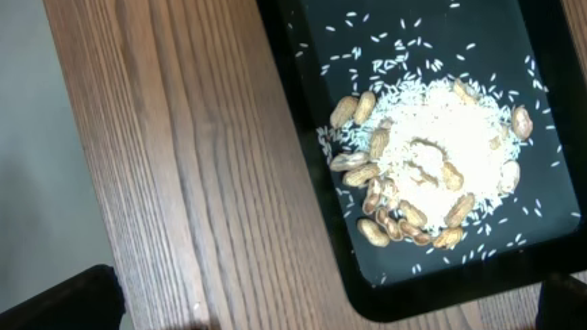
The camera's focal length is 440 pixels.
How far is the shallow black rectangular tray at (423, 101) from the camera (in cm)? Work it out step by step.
Physical size ≈ 19.4 cm
Edges: (299, 138), (575, 56)
Size in the image = √((575 - 299)² + (138 - 56)²) = 288 px
Distance from the camera = focal length × physical size / size in the image = 440 × 19.4 / 288 = 29.6 cm
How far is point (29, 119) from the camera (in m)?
1.16
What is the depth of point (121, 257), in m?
0.34
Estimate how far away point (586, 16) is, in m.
0.32
